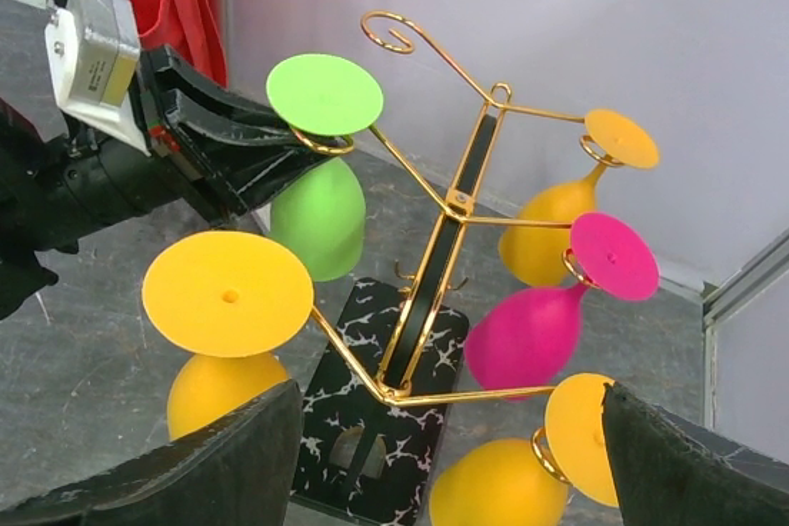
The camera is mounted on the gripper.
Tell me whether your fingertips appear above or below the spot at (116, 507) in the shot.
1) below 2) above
2
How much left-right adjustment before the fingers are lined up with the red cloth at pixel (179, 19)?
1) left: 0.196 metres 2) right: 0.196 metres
1
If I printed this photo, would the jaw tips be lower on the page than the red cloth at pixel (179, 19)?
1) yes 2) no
1
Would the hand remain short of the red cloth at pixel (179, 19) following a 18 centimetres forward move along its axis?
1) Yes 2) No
1
